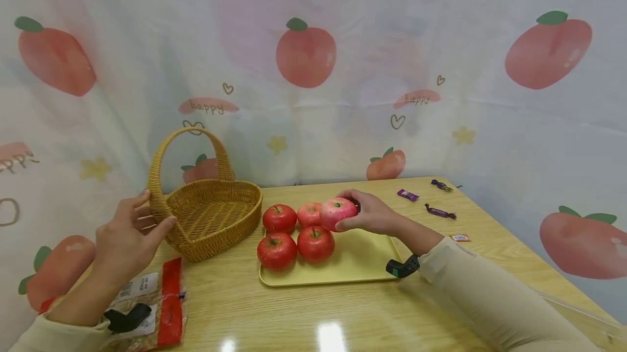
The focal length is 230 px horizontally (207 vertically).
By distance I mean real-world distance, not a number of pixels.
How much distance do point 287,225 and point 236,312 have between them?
0.21 metres

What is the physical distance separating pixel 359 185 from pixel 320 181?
134 mm

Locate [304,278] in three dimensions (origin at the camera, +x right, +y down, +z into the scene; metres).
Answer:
(-0.014, 0.234, 0.463)

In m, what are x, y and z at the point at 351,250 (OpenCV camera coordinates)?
(0.090, 0.192, 0.520)

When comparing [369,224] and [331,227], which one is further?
[331,227]

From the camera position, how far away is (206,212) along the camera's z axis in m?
0.64

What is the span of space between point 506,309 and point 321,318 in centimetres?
27.1

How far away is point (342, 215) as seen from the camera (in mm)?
448

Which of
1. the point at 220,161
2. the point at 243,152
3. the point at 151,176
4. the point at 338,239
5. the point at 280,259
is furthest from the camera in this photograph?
the point at 243,152

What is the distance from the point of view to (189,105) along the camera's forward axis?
59.9 cm

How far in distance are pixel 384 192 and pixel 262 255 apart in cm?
44.6

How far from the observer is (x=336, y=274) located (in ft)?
1.56

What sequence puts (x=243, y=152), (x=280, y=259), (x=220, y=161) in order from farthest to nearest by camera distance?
(x=243, y=152) > (x=220, y=161) > (x=280, y=259)

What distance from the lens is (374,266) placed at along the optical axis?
493 mm

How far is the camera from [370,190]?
742 millimetres

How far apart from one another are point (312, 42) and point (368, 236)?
0.54 metres

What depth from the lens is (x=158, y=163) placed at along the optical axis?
391 millimetres

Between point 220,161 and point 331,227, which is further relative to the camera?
point 220,161

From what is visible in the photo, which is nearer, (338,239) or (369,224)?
(369,224)

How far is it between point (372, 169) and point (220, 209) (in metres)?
0.50

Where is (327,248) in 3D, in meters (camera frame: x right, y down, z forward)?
(0.031, 0.167, 0.471)

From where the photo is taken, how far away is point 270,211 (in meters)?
0.55

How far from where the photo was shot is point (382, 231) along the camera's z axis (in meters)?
0.41
